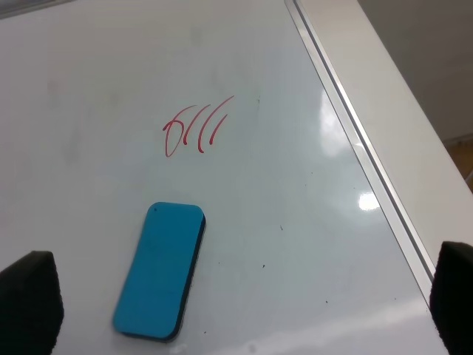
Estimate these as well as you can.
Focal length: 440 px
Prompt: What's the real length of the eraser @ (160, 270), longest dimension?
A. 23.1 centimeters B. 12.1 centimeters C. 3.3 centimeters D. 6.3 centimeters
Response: B.

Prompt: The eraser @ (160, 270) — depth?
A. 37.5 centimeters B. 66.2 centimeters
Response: A.

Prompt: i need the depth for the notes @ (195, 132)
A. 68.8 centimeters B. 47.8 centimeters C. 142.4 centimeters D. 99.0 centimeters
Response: B.

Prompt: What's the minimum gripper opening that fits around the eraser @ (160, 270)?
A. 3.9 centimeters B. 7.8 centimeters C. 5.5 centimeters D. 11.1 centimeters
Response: C.

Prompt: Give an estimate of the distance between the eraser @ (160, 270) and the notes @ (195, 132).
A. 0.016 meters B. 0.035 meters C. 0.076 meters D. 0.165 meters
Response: D.

